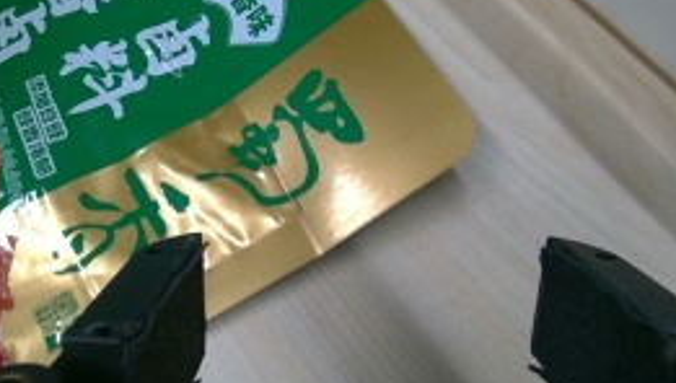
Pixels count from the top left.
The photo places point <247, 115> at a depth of 0.169 meters.
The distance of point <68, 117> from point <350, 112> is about 0.089 meters.
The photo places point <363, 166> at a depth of 0.156 meters.
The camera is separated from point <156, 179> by 0.166 meters.
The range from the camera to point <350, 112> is 0.161 meters.
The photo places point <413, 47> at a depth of 0.167 meters.
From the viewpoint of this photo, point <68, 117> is 0.174 meters away.
